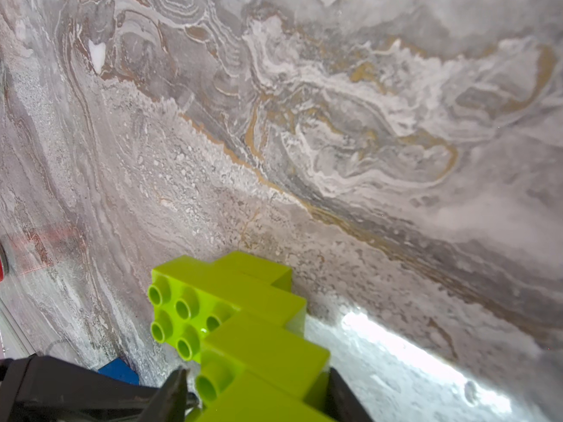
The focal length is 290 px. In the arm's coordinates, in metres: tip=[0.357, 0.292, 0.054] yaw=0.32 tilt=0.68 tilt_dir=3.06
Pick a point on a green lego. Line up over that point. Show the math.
Green lego: at (198, 291)
Where the gripper would land: (308, 325)
Offset right in the image ≈ -0.029 m
Offset up in the image ≈ 0.020 m
Image right, in the arm's axes = (cos(yaw), sin(yaw)) = (cos(0.32), sin(0.32)) = (0.949, 0.315)
Image up, in the arm's axes = (-sin(yaw), cos(yaw)) = (-0.315, 0.949)
Move = offset right × image right + offset up × image up = -0.029 × (0.949, 0.315) + 0.020 × (-0.315, 0.949) = (-0.034, 0.010) m
New position = tip + move = (0.357, 0.292) + (-0.034, 0.010) = (0.323, 0.302) m
Distance to move = √((-0.034)² + 0.010²) = 0.035 m
Already lined up (within 0.02 m)? 0.035 ≥ 0.02, so no
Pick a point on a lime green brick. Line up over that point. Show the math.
Lime green brick: at (250, 345)
Where the gripper would land: (308, 325)
Offset right in the image ≈ 0.004 m
Offset up in the image ≈ 0.018 m (as if seen from straight overhead; perspective puts the point's pixel below the landing spot)
Image right, in the arm's axes = (cos(yaw), sin(yaw)) = (cos(0.32), sin(0.32)) = (0.949, 0.315)
Image up, in the arm's axes = (-sin(yaw), cos(yaw)) = (-0.315, 0.949)
Move = offset right × image right + offset up × image up = 0.004 × (0.949, 0.315) + 0.018 × (-0.315, 0.949) = (-0.002, 0.018) m
New position = tip + move = (0.357, 0.292) + (-0.002, 0.018) = (0.355, 0.310) m
Distance to move = √((-0.002)² + 0.018²) = 0.018 m
Already lined up (within 0.02 m)? 0.018 < 0.02, so yes
